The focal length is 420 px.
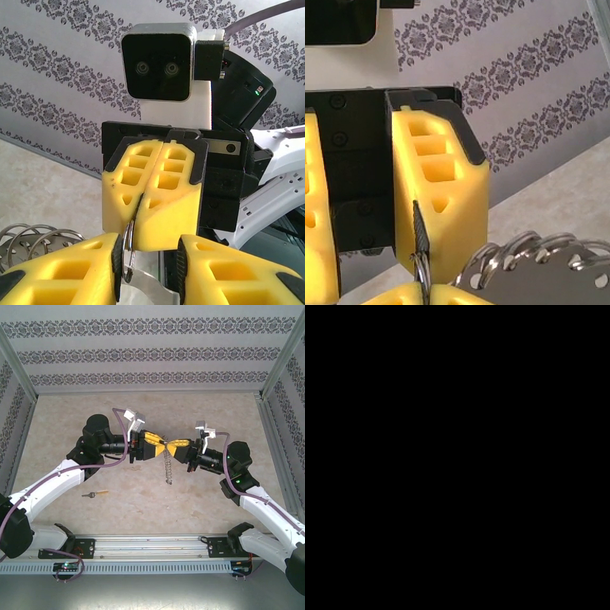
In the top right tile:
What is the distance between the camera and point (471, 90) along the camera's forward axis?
31.47 inches

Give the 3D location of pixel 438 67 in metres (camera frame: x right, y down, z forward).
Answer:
(-0.037, -0.157, 0.768)

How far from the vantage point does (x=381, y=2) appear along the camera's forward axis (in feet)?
0.516

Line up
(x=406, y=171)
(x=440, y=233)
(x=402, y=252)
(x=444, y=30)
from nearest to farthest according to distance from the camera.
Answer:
1. (x=440, y=233)
2. (x=406, y=171)
3. (x=402, y=252)
4. (x=444, y=30)

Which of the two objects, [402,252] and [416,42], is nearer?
[402,252]

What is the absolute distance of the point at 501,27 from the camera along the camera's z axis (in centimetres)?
79.1

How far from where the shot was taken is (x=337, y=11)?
151 mm

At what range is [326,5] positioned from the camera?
0.149 metres

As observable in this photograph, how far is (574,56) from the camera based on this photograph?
2.797ft

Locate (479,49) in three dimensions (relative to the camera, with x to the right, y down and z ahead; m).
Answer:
(0.040, -0.194, 0.787)

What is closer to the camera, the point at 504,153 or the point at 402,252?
the point at 402,252

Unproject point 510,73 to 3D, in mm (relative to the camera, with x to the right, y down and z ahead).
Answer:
(102, -153, 818)

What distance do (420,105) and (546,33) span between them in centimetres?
72.7

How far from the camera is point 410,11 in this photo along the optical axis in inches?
28.79

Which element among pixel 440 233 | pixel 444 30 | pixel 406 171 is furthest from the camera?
pixel 444 30

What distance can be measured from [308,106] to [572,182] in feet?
2.169

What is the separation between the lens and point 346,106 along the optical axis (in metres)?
0.159

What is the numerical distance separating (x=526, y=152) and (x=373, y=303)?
2.628 feet

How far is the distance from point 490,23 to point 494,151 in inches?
9.64

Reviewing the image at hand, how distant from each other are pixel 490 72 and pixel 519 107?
0.311 ft

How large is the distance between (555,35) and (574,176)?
0.279 metres

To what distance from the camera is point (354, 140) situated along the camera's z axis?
164mm

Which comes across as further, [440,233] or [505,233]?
[505,233]
